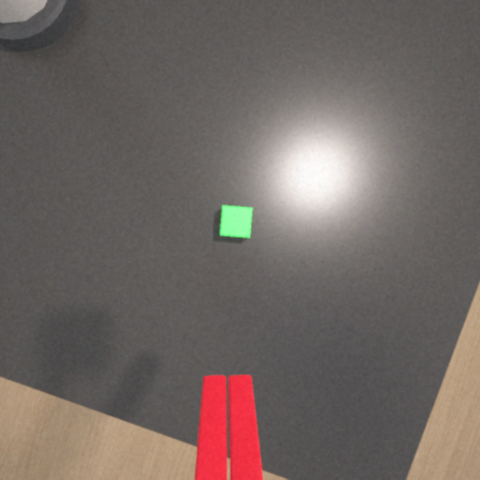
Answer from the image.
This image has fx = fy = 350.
[request] Are your fingers closer to the surface at <313, 329> or the block near <236, 221>?
[reply] The block near <236, 221>.
[request] What forward advance puts the fingertips level with the surface at <21, 149>? Roughly is fine.
[reply] Approx. 0.21 meters.
[request] Moving forward 0.4 meters along where it's aimed, does the hand stay short of the surface at <321, 42>? Write 1 for yes and 0 for no.
[reply] 0
[request] teleop check: sideways distance from claw to the surface at <21, 149>? Roughly is fine.
[reply] 0.17 meters to the left.
[request] The surface at <321, 42> — how much sideways and how much up or down to line up? Roughly is fine.
[reply] 0.08 meters to the right, then 0.15 meters up.
